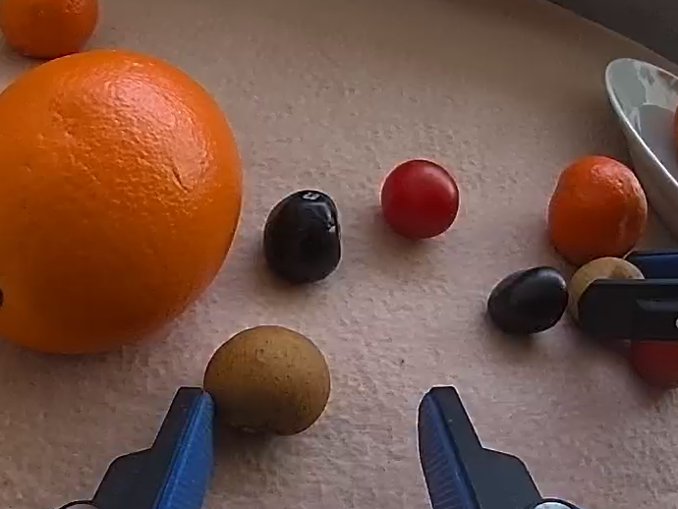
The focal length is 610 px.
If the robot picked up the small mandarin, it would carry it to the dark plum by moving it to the right in the frame.
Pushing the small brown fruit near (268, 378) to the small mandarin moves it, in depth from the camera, farther
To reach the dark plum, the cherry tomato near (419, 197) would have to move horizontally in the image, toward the left.
